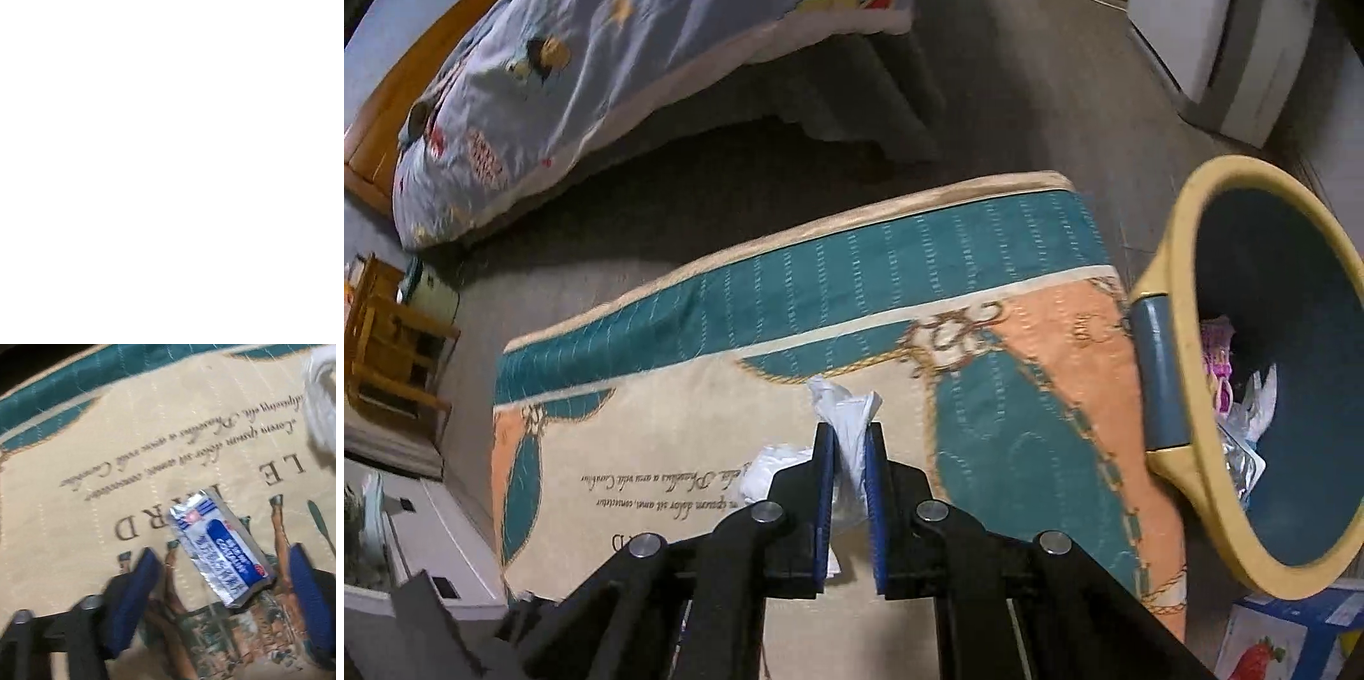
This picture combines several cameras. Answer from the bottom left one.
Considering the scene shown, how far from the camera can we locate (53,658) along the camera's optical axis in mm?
123

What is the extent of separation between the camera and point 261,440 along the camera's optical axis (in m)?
0.14

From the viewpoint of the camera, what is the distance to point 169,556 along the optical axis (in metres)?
0.13

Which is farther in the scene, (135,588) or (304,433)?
(304,433)

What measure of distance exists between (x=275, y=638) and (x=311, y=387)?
130 millimetres

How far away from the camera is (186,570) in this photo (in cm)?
12.7

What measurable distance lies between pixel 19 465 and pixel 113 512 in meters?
0.09

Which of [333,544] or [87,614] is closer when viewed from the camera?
[87,614]

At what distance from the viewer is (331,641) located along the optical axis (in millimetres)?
57

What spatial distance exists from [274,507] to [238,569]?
0.04m

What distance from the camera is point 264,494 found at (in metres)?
0.13

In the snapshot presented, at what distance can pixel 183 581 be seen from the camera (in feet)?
0.41

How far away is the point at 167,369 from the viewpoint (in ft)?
0.55

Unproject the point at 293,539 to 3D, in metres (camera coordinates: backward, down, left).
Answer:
(-0.119, 0.015, -0.063)

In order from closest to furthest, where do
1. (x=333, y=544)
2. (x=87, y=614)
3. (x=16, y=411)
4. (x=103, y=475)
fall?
(x=87, y=614) → (x=333, y=544) → (x=103, y=475) → (x=16, y=411)

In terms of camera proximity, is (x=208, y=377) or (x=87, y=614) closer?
(x=87, y=614)

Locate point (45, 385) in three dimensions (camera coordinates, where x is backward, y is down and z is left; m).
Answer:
(-0.175, -0.097, 0.107)

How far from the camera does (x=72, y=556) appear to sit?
14.0 cm

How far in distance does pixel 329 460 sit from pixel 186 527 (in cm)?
9.1

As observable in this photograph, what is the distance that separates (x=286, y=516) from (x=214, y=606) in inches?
2.35

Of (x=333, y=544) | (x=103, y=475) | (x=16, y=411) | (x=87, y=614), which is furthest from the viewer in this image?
(x=16, y=411)

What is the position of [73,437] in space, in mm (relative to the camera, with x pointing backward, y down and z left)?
(-165, -49, 67)

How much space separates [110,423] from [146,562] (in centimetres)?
10.0
